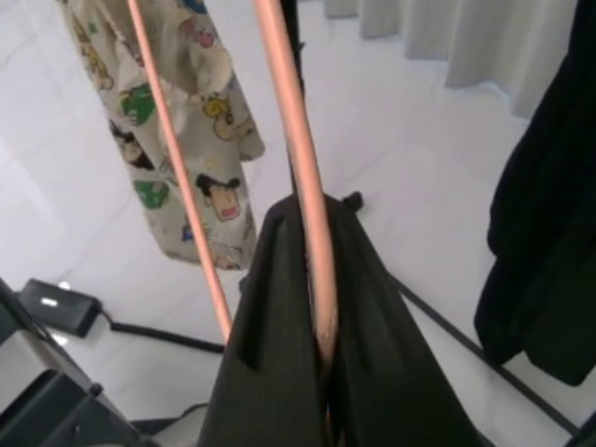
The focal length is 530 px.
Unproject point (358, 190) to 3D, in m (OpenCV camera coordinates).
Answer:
(0.162, -0.091, 1.440)

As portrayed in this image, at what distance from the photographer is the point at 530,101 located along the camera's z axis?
149.0cm

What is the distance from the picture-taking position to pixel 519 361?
1.131 m

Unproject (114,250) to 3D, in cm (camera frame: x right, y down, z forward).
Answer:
(-49.3, 7.1, 136.9)

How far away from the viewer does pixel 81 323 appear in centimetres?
122.4

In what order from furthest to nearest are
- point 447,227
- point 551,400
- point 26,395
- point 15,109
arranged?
point 15,109, point 447,227, point 551,400, point 26,395

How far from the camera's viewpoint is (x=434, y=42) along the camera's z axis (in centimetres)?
166.8

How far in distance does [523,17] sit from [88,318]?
1362 millimetres

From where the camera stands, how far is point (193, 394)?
45.00 inches

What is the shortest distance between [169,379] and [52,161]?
833 mm

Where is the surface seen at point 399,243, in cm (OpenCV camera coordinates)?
(25.0, 5.0, 132.9)

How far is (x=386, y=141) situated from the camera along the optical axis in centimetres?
153.8

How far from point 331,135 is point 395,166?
219mm

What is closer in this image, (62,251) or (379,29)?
(62,251)

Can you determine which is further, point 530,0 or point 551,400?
point 530,0

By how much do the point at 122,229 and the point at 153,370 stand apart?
1.380ft

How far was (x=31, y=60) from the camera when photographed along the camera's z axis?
1.891 meters

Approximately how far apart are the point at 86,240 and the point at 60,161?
1.114 ft

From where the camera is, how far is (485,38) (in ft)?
4.967

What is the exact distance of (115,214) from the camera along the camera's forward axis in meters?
1.437

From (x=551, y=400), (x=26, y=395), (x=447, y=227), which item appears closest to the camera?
(x=26, y=395)

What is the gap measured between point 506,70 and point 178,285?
3.652ft

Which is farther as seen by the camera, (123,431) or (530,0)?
(530,0)
